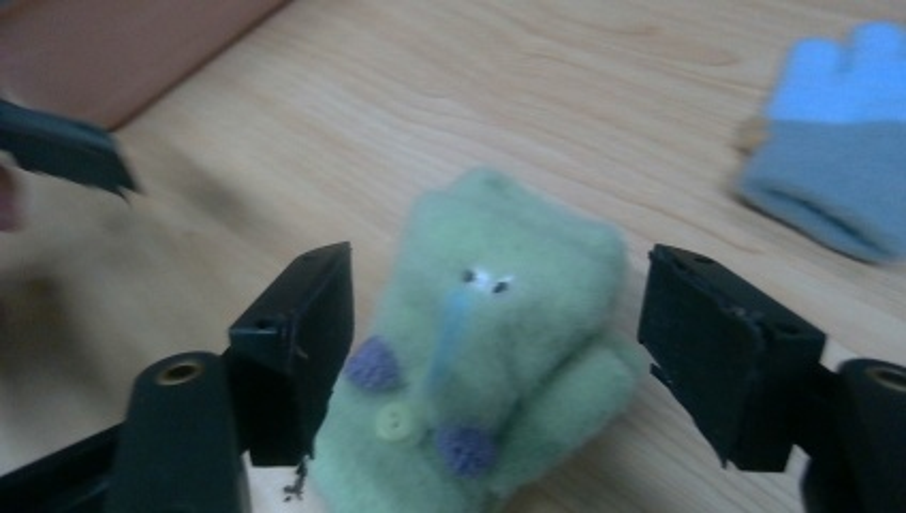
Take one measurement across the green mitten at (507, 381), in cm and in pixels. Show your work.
Physical span ≈ 6.8 cm
Edges: (375, 324), (604, 424)
Span in the image = √((604 − 375)² + (424 − 324)²) = 250 px
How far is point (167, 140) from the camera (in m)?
0.250
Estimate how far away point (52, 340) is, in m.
0.200
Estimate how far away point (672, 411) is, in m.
0.152
